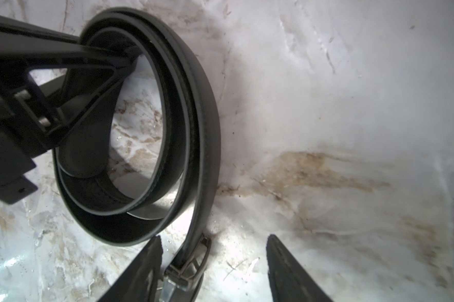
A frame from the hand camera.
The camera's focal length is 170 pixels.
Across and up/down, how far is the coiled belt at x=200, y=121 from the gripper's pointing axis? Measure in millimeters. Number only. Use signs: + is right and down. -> (-9, -56)
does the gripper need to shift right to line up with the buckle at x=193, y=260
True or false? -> False.
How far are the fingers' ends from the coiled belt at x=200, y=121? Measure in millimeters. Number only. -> 65
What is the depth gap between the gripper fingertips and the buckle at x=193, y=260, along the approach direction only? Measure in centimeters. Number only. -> 1.0
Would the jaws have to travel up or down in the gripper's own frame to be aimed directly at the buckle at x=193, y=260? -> down
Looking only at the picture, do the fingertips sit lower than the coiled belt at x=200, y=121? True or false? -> True.
